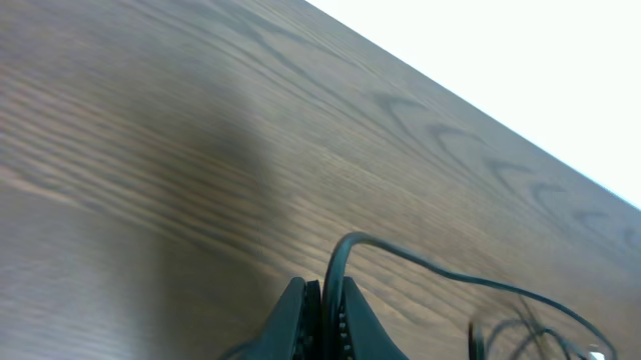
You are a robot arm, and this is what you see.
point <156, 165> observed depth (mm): 265
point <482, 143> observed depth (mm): 484
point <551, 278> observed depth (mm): 436
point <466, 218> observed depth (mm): 406
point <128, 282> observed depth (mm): 226
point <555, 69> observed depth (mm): 431
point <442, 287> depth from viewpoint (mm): 348
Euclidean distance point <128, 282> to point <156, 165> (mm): 92
